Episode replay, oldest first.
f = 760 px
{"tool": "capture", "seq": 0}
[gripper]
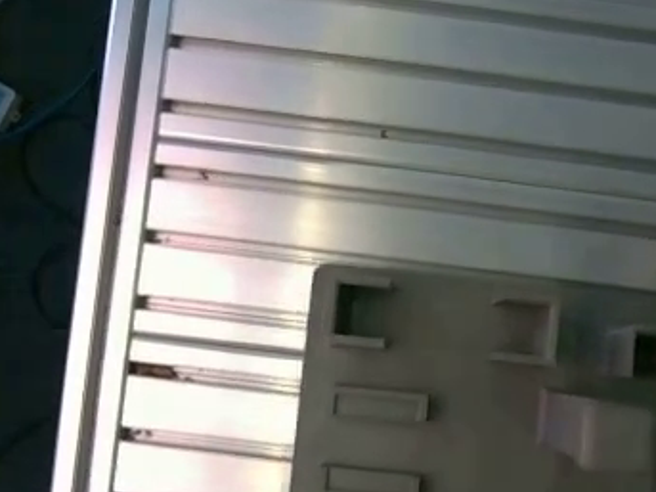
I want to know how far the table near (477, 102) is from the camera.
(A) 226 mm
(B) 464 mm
(B) 464 mm
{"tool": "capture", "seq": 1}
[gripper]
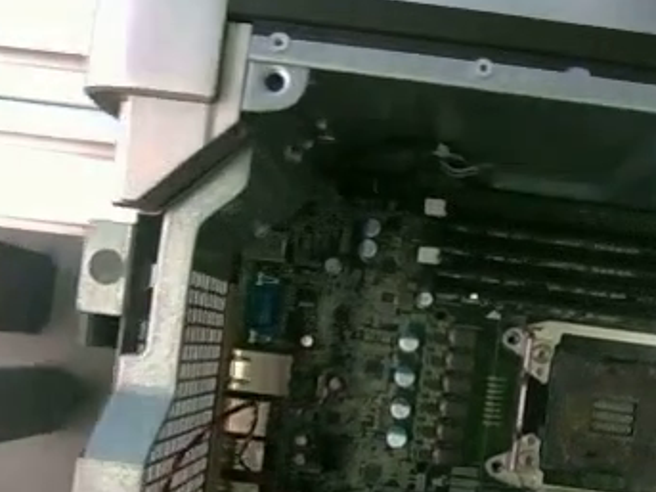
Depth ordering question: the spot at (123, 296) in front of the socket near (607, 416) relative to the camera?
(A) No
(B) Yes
(B) Yes
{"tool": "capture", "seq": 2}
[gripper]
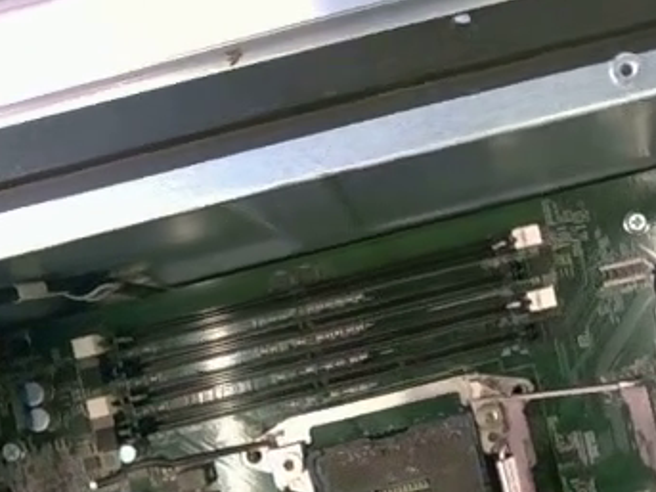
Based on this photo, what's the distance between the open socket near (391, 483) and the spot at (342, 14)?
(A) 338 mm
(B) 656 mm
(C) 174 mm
(C) 174 mm
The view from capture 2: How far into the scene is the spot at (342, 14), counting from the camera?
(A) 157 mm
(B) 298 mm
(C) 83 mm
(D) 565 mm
(B) 298 mm
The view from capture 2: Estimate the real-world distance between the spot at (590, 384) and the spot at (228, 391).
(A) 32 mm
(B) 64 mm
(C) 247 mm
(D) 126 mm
(D) 126 mm
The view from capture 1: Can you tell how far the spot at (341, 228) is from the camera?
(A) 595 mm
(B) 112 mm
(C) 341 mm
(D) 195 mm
(C) 341 mm
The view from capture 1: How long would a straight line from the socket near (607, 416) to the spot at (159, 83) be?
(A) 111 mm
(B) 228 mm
(B) 228 mm
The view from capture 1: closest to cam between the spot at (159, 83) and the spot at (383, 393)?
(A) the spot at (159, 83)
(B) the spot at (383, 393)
(A) the spot at (159, 83)
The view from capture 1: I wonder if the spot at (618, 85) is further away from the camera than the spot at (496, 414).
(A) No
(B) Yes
(A) No
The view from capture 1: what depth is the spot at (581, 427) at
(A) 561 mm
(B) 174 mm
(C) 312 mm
(C) 312 mm
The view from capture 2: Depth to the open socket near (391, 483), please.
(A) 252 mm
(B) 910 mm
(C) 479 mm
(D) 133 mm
(A) 252 mm
